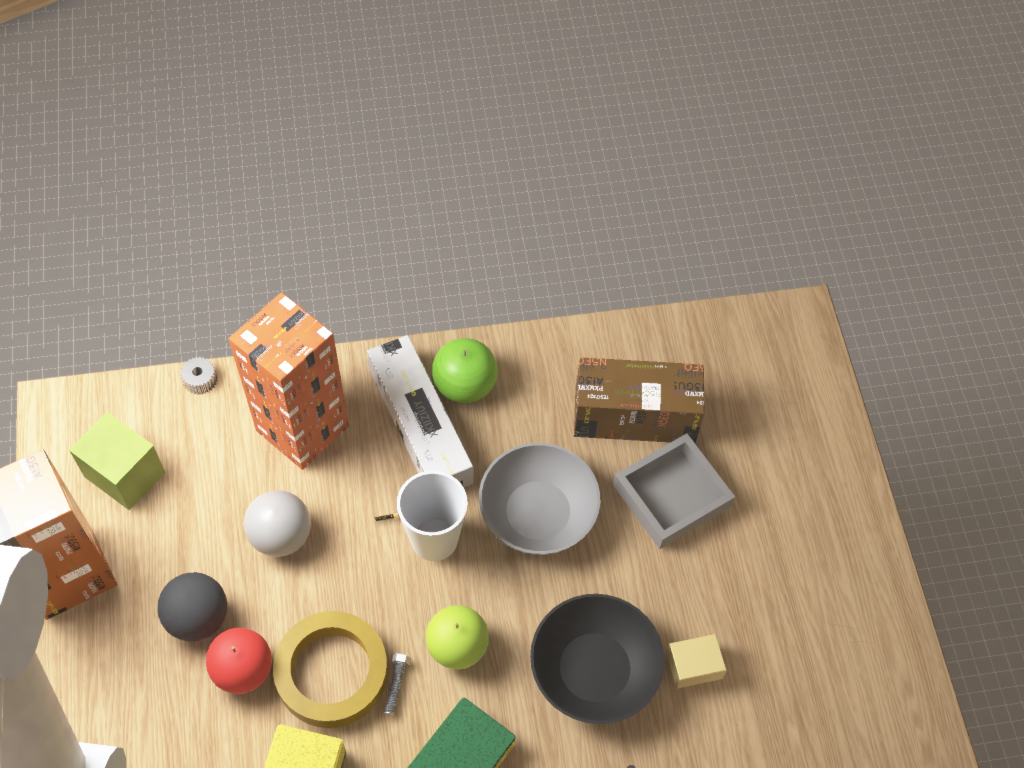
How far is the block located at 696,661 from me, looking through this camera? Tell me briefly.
135 cm, roughly.
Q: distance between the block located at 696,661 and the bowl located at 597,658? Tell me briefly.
roughly 10 cm
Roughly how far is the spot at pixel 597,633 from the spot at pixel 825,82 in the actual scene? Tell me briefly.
Just about 148 cm.
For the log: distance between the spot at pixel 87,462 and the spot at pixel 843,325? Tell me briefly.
Roughly 132 cm.
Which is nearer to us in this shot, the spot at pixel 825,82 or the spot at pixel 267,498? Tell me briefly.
Pretty sure it's the spot at pixel 267,498.
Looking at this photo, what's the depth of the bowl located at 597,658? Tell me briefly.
Depth: 138 cm.
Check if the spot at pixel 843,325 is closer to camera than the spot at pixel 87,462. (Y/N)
N
